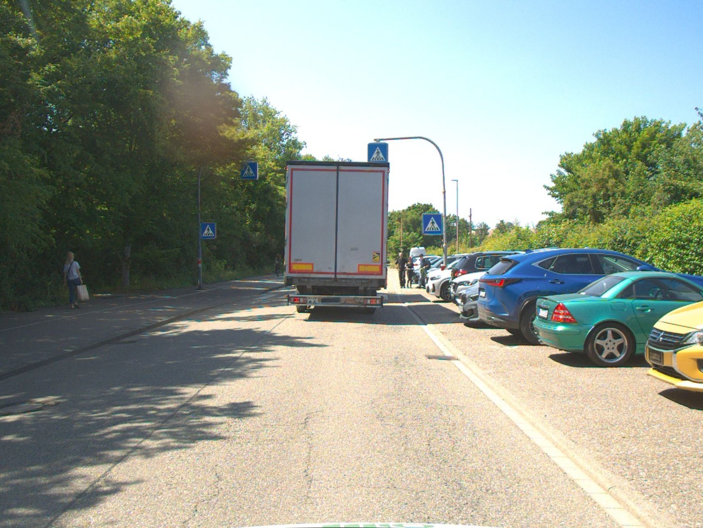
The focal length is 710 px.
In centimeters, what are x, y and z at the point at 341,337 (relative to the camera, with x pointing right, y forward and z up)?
(-20, 1392, -138)

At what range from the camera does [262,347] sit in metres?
12.1

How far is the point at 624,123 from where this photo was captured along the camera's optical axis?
46594 millimetres

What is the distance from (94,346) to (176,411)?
7.10 metres

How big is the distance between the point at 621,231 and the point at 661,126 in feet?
89.9

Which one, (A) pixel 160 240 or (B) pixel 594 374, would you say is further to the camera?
(A) pixel 160 240

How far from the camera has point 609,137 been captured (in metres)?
48.6

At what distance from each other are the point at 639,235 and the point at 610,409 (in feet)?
51.2

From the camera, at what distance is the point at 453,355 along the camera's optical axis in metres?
12.0

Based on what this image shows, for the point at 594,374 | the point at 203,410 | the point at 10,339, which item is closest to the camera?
the point at 203,410

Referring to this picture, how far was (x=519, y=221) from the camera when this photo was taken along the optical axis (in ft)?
147

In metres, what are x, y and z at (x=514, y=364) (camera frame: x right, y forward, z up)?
(2.42, 10.59, -1.41)

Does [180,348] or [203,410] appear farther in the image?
[180,348]

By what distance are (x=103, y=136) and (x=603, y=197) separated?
24542 mm

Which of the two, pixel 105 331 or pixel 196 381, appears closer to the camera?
pixel 196 381

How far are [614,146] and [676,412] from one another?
41513 millimetres

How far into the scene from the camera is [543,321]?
10827 mm

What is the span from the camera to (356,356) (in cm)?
1134

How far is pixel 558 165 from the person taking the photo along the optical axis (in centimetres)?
5088

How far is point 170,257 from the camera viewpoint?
34.8 m

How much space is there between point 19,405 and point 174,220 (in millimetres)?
28388

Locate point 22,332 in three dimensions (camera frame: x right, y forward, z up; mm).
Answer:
(-6790, 14552, -1353)

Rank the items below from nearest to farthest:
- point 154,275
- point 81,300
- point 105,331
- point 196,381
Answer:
point 196,381 → point 105,331 → point 81,300 → point 154,275
